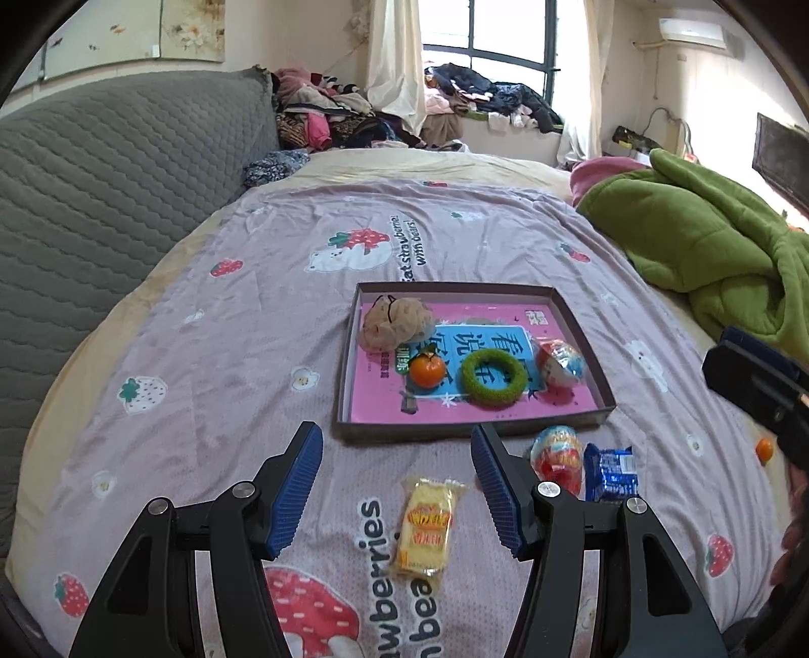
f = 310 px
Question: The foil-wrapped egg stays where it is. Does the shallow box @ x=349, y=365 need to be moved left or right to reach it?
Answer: right

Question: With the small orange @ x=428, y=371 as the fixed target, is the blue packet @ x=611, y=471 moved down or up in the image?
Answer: up

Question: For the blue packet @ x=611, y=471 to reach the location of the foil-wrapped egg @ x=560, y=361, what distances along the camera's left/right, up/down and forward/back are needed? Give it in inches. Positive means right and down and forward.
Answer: [-1.2, -4.1, 2.9]

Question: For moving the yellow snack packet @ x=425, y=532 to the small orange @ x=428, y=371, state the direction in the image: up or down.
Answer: up

